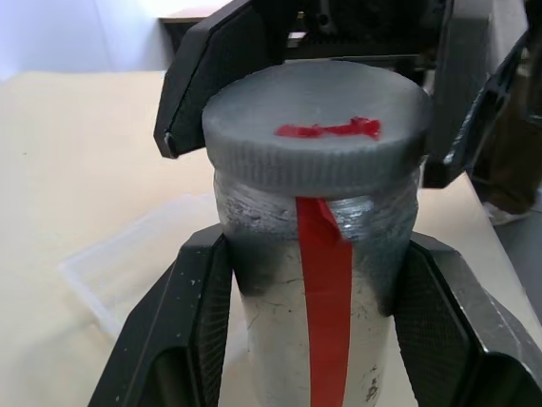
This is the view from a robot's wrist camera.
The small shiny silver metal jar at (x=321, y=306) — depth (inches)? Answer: 3.0 in
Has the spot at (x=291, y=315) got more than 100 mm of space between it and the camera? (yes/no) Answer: no
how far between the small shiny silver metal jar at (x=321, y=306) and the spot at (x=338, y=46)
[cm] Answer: 8.5 cm
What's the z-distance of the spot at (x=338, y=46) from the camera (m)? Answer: 0.120 m
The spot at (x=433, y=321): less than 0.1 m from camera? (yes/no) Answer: yes
